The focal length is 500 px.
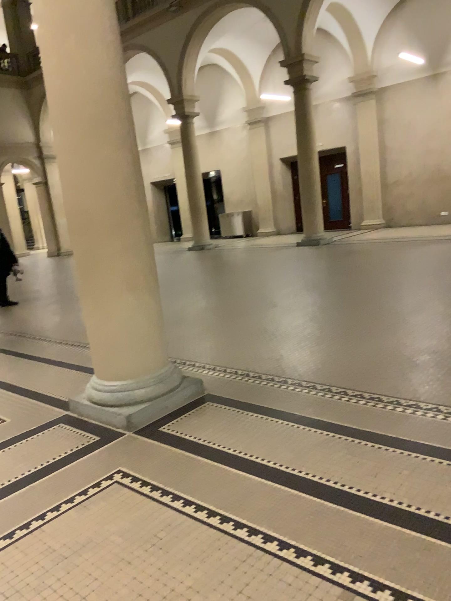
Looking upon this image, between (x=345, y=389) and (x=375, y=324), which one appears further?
(x=375, y=324)

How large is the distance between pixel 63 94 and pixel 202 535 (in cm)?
264

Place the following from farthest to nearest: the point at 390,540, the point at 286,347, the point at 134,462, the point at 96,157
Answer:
the point at 286,347 → the point at 96,157 → the point at 134,462 → the point at 390,540

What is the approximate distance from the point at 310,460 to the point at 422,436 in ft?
2.14

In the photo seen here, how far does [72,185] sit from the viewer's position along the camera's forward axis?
3232 mm

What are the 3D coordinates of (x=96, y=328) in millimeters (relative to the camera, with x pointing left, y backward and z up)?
(874, -3412, -237)

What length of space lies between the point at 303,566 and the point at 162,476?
99cm

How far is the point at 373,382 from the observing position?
3.60 meters

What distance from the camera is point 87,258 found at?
10.8 ft

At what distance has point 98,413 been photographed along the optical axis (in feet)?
11.4

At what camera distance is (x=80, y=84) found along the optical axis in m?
3.09

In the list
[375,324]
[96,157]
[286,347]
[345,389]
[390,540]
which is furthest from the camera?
[375,324]

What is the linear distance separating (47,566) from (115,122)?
2.49 meters

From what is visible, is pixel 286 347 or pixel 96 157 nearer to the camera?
pixel 96 157

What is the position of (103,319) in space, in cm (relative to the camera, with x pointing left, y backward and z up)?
(82, -338, -17)

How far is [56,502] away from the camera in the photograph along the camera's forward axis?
2.51 metres

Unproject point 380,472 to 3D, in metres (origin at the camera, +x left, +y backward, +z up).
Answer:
(-0.76, -2.45, -0.87)

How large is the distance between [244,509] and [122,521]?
56cm

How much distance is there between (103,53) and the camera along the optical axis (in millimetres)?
3102

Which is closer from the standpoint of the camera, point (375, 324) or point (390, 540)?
point (390, 540)

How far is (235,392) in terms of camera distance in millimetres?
3746

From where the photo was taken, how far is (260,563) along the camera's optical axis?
6.35 feet

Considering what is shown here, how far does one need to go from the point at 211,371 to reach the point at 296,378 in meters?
0.76
